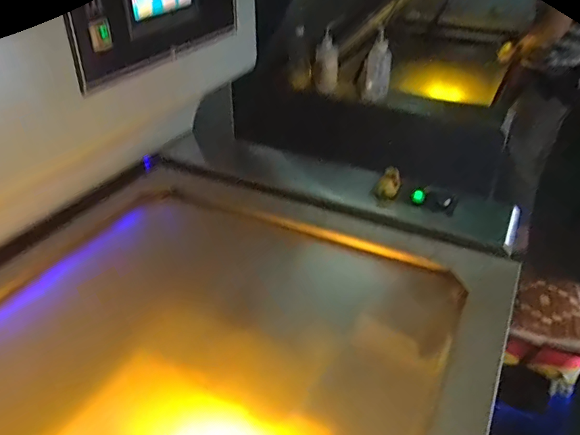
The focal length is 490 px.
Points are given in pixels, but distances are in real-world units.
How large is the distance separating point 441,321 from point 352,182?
0.77 m

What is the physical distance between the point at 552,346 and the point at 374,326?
737 millimetres

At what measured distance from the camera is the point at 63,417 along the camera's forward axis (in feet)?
2.93

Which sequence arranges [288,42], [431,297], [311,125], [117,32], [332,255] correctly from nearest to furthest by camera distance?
[117,32], [431,297], [332,255], [288,42], [311,125]

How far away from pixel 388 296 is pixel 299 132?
2.784ft

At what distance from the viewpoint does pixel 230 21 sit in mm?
1036

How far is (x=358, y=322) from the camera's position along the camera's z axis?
3.817ft

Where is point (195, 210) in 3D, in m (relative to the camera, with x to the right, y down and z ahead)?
(-0.239, -0.018, 1.245)

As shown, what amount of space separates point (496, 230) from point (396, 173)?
11.81 inches

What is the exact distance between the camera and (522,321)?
4.956ft

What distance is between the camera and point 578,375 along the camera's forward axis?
60.52 inches

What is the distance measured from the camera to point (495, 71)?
7.208 ft

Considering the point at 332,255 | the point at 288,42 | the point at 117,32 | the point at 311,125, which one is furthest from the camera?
the point at 311,125

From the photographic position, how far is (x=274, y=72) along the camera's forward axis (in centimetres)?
167.6

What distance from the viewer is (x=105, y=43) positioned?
74.8 centimetres

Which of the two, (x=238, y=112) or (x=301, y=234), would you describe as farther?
(x=238, y=112)

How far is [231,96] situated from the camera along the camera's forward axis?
5.933 feet

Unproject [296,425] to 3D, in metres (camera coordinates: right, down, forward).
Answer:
(0.013, 0.425, 1.001)

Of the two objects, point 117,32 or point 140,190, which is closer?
point 117,32

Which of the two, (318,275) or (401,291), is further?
(318,275)

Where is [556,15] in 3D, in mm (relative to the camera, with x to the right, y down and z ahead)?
(895, -679, 1652)

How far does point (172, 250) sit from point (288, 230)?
351mm

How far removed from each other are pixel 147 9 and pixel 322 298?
74.7 cm
